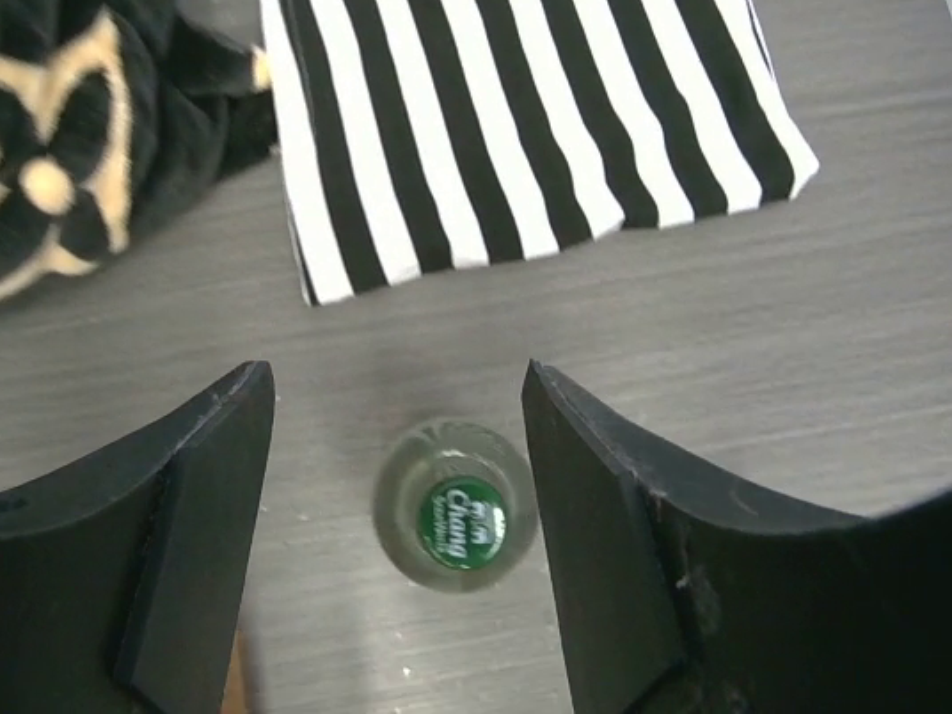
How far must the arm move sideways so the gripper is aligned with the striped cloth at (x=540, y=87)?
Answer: 7.9 cm to the right
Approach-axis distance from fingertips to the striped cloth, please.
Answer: Roughly 26.4 cm
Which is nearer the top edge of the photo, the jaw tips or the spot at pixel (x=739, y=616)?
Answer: The jaw tips
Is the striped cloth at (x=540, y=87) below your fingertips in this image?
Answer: No
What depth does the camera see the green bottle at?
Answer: Roughly 19.9 cm
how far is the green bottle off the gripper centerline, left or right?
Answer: 1.6 cm to the right
